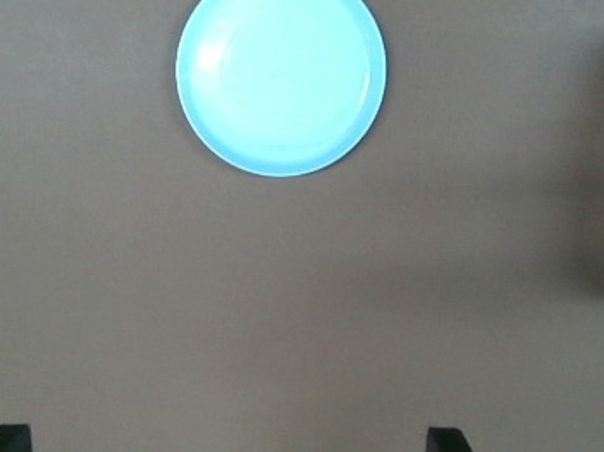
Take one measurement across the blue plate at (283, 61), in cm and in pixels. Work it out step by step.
Actual size ≈ 18.4 cm
Opposite edges: (176, 70), (384, 70)
Apparent size = 384 - 176 = 208 px
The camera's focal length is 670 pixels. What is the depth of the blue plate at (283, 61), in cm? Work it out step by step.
Distance = focal length × actual size / apparent size = 670 × 18.4 / 208 = 59.3 cm
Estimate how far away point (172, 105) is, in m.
0.611
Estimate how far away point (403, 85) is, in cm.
60.4
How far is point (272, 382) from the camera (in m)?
0.654
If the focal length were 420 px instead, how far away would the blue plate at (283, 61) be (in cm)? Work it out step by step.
Distance = focal length × actual size / apparent size = 420 × 18.4 / 208 = 37.2 cm
